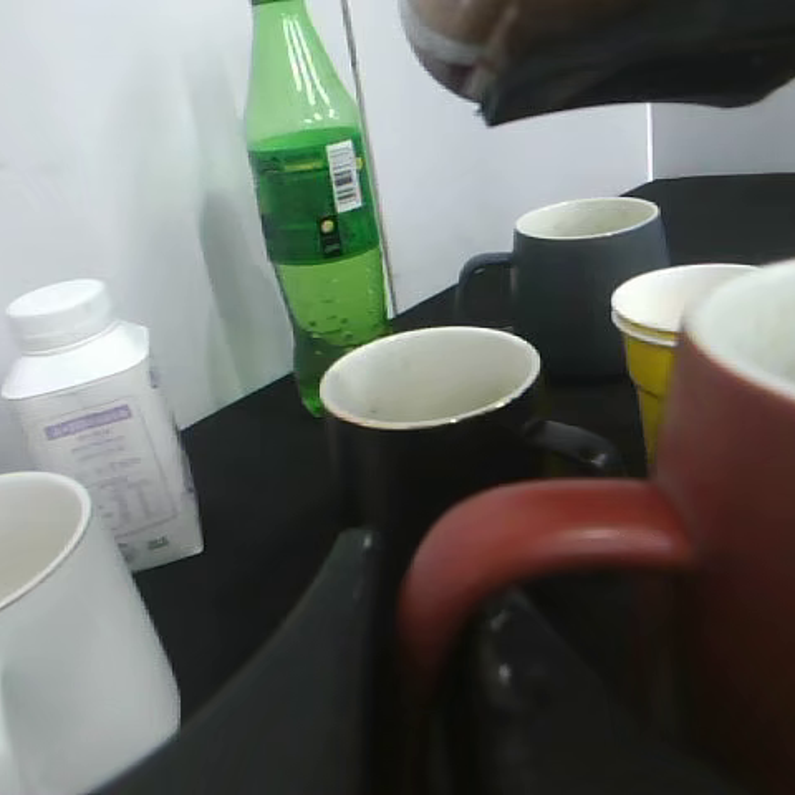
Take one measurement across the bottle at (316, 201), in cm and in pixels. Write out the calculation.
Actual size: about 5.7 cm
Edges: (261, 212), (372, 192)
Size in the image = sqrt((372 - 261)^2 + (212 - 192)^2) = 113 px
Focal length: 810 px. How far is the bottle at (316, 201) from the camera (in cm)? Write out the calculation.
Distance = focal length * actual size / size in the image = 810 * 5.7 / 113 = 40.9 cm
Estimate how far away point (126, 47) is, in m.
0.421
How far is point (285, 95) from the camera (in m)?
0.396
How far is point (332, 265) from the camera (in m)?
0.415
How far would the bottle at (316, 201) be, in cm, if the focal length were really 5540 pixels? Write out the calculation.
Distance = focal length * actual size / size in the image = 5540 * 5.7 / 113 = 279.5 cm
